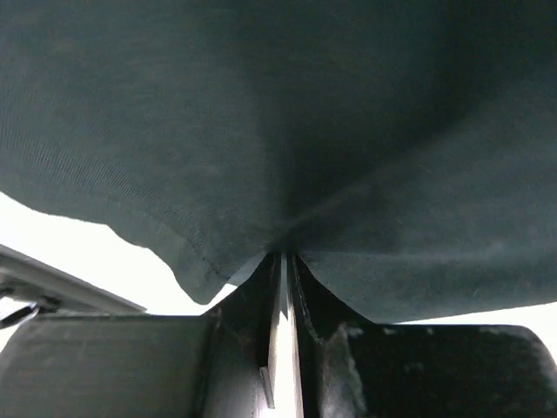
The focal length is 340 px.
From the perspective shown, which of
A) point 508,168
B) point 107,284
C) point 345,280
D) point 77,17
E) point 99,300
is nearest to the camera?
point 77,17

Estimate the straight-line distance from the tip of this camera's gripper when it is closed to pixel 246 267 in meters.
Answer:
0.02

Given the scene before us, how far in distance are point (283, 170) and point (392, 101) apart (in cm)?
3.9

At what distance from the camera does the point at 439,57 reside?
0.244 ft

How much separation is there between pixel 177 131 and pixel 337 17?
0.183 feet

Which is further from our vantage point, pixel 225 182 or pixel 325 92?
pixel 225 182

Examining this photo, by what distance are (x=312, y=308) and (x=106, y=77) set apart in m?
0.08

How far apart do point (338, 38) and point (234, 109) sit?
3.3cm

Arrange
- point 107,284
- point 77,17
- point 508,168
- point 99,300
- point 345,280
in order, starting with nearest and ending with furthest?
1. point 77,17
2. point 508,168
3. point 345,280
4. point 107,284
5. point 99,300

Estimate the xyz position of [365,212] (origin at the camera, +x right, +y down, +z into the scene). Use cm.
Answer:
(2.9, -0.1, 12.2)

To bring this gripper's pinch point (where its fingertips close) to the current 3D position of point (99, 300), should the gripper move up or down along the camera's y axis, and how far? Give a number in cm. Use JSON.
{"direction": "down", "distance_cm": 5.5}

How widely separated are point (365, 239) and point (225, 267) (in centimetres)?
6.8

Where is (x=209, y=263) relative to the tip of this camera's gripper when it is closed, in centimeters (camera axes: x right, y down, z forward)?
(-3.5, 0.5, 1.3)

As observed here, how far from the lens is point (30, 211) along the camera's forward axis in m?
0.15

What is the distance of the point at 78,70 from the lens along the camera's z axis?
0.09 meters

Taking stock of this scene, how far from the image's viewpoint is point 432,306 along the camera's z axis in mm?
174

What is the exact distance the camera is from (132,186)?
0.12m

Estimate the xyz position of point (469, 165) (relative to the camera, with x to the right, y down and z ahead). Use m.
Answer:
(0.054, -0.014, 0.099)

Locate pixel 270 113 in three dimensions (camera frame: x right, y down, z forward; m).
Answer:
(-0.004, -0.027, 0.092)

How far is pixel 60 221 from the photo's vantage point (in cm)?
15.9

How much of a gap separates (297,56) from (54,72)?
0.06 metres

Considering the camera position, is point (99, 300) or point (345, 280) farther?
point (99, 300)

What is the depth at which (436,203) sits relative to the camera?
0.12 meters

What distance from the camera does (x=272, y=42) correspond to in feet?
0.25

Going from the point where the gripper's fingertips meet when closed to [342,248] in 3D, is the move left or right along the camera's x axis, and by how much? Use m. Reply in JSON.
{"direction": "right", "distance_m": 0.025}

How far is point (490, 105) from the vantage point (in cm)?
8.3

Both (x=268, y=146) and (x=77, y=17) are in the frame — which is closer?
(x=77, y=17)
